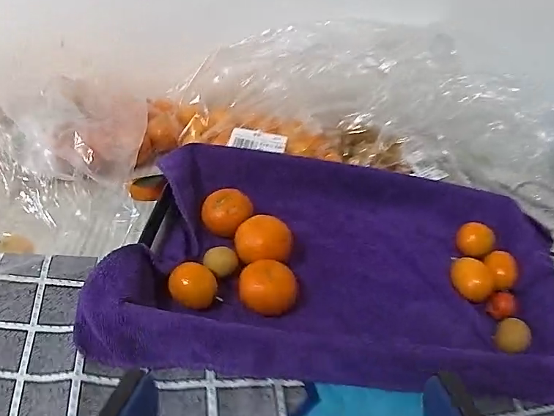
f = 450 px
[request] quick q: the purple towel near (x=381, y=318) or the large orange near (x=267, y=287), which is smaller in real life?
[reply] large orange
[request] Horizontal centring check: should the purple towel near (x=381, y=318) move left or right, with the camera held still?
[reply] left
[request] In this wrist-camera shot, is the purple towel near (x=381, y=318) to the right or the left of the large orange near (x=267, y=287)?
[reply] right
